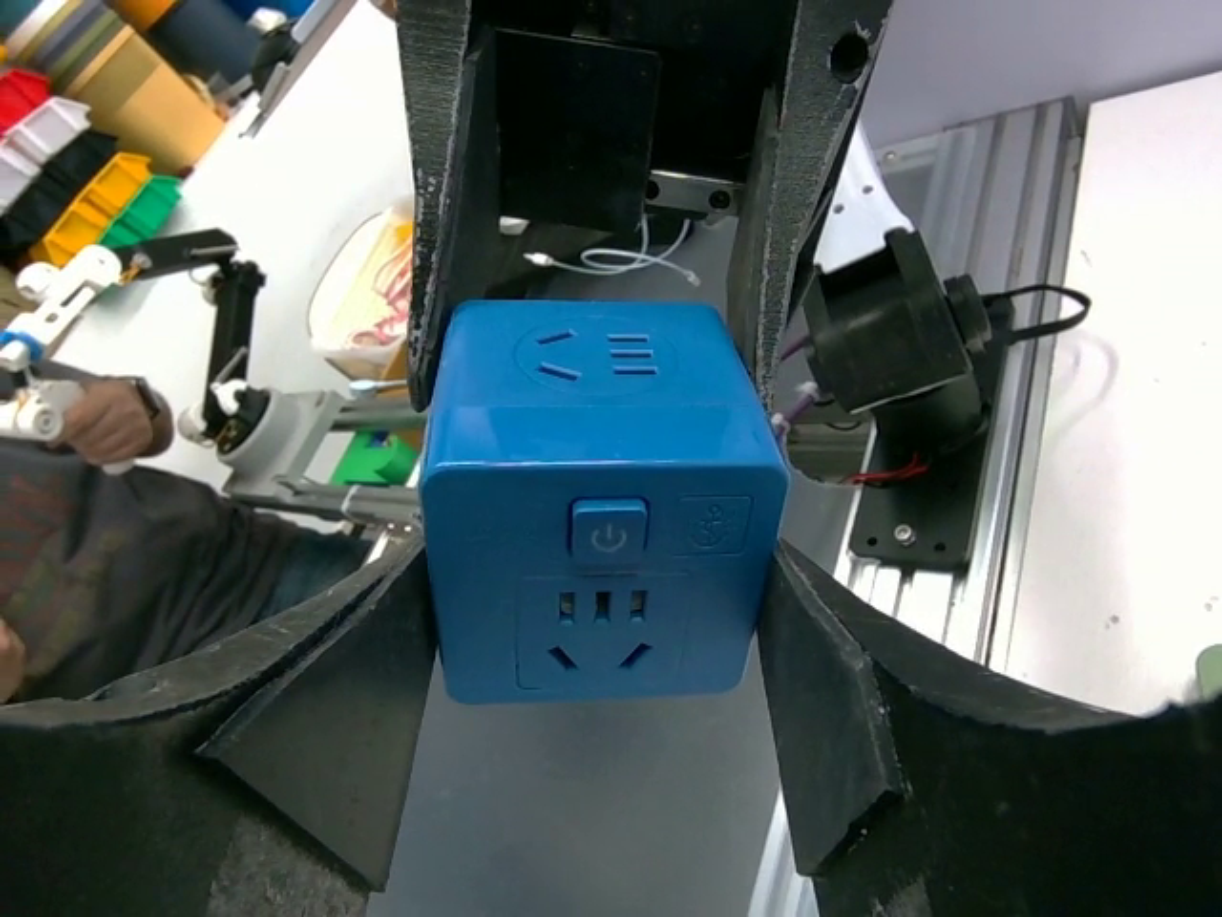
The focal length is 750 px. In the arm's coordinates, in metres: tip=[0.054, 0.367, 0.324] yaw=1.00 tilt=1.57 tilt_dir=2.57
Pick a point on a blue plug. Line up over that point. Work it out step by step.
Blue plug: pixel (604, 476)
Going straight down, the gripper lands at: (599, 548)
Error right in the picture ≈ 0.020 m
Error up in the picture ≈ -0.010 m (measured parallel to the ground, though from here the point appears above the landing spot)
Picture right, in the arm's axes = (cos(yaw), sin(yaw)) = (cos(1.00), sin(1.00)) = (0.540, 0.841)
Picture up, in the arm's axes = (-sin(yaw), cos(yaw)) = (-0.841, 0.540)
Move = error right × picture right + error up × picture up = 0.020 × (0.540, 0.841) + (-0.010) × (-0.841, 0.540) = (0.019, 0.011) m
Target = tip + move = (0.054, 0.367) + (0.019, 0.011) = (0.073, 0.378) m
Length of the move = √(0.019² + 0.011²) = 0.022 m
Lined up already (within 0.02 m)? 0.022 ≥ 0.02, so no
